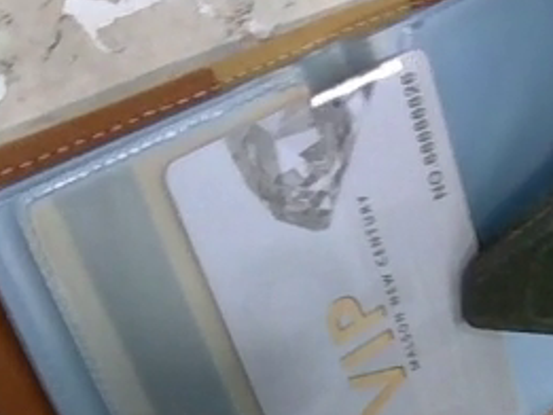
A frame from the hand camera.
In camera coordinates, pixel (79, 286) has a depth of 14.8 cm.
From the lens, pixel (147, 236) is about 15.3 cm away.
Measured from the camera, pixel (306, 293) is 16.6 cm away.
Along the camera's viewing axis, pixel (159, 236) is 15.4 cm out.
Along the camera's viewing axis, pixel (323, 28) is 17.0 cm out.
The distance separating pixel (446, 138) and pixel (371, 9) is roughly 2.7 cm.
